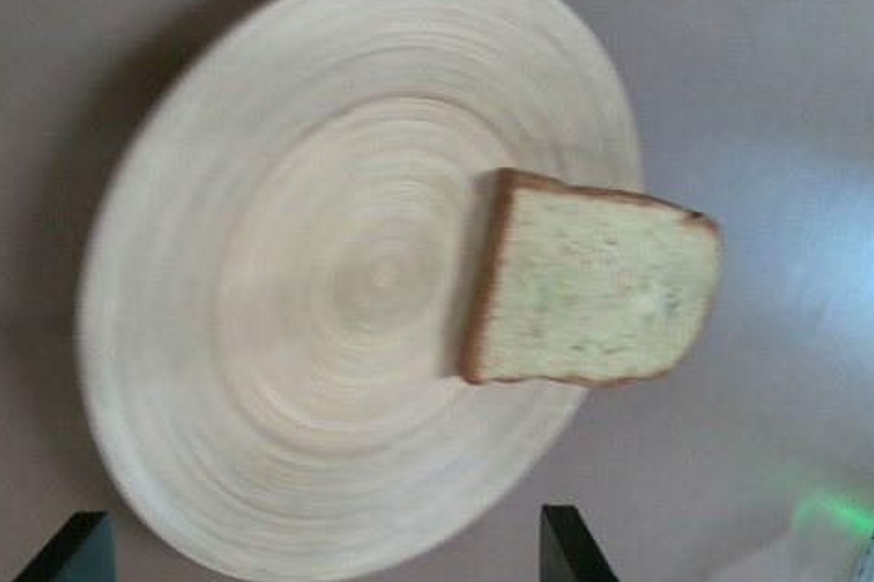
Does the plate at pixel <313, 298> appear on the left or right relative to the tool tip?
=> left
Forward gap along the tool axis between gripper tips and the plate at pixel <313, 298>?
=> roughly 17.6 cm
